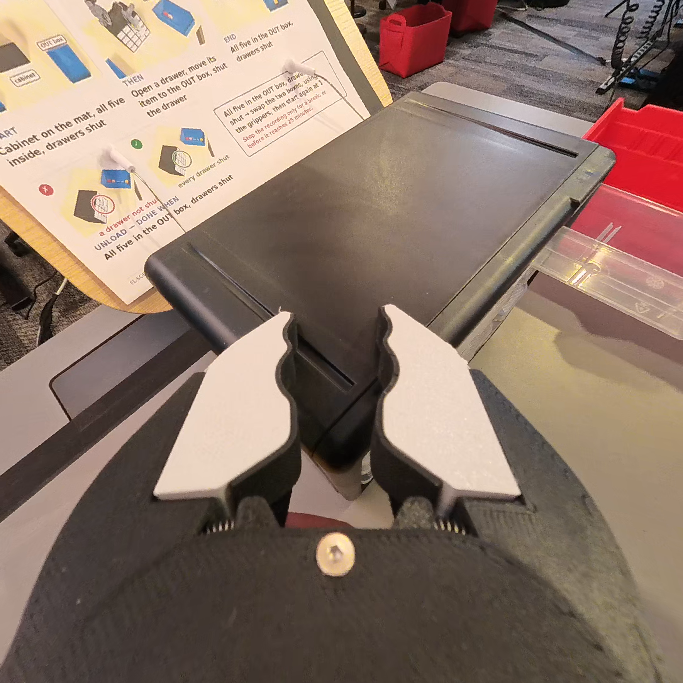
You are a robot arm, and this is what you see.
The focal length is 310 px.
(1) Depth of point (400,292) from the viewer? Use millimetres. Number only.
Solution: 151
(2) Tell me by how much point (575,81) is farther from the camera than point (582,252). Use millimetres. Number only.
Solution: 1893
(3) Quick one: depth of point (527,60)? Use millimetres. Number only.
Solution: 2296
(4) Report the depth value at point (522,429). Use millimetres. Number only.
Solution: 75
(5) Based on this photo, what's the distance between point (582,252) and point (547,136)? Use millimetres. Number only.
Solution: 81
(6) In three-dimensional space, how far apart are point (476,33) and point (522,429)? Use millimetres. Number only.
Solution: 3781
